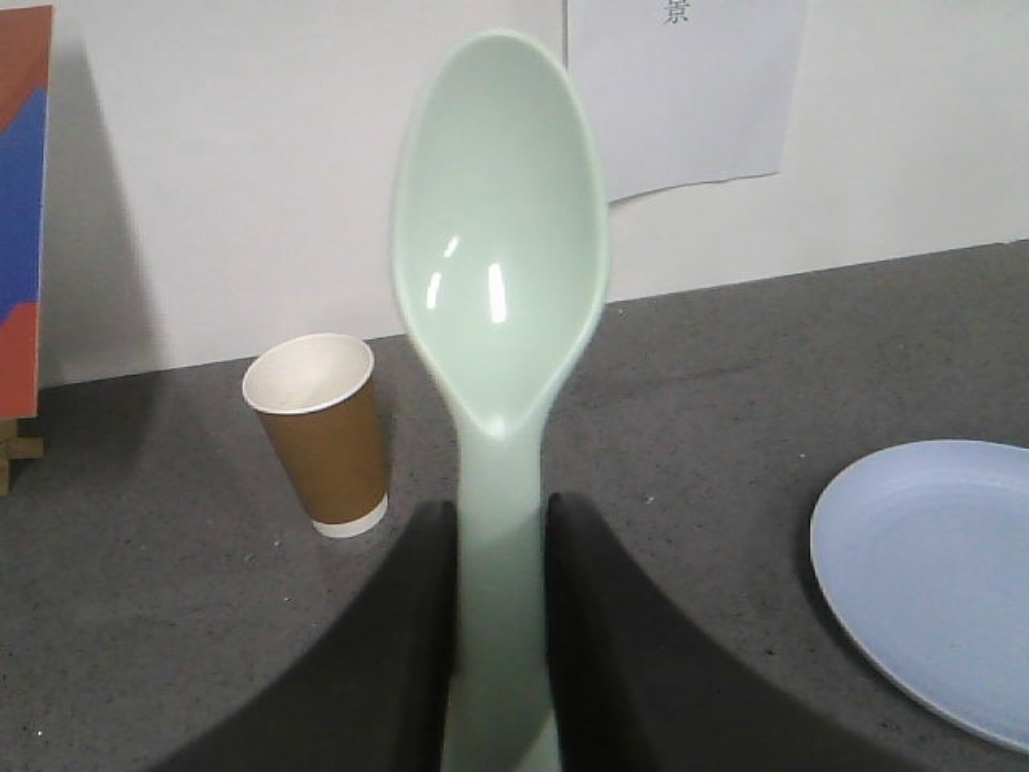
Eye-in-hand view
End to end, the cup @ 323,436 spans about 15 cm.
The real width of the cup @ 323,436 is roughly 8 cm.
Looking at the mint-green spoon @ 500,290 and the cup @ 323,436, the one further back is the cup.
